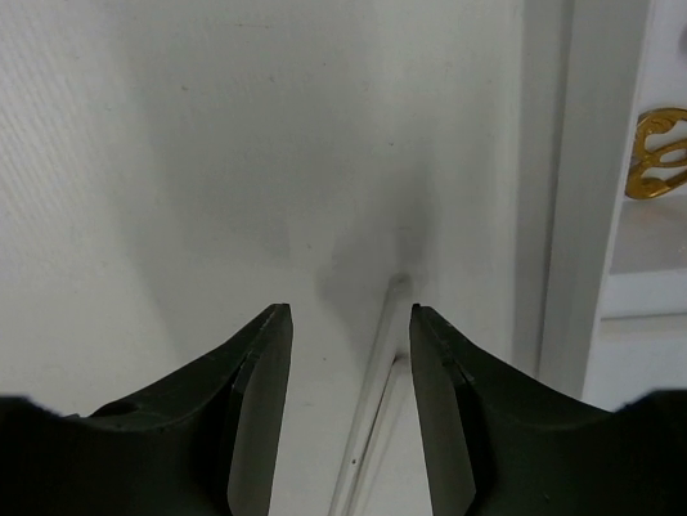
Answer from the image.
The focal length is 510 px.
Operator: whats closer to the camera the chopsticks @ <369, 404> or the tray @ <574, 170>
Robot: Should be the tray.
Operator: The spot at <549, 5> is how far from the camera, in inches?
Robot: Maybe 4.6 inches.
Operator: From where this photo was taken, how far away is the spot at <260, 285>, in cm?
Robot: 17.2 centimetres, roughly.
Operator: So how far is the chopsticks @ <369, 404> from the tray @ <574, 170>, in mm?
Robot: About 124 millimetres.
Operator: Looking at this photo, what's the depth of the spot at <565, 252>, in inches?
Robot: Its depth is about 5.6 inches.
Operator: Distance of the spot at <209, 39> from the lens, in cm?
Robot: Maybe 12.5 centimetres.
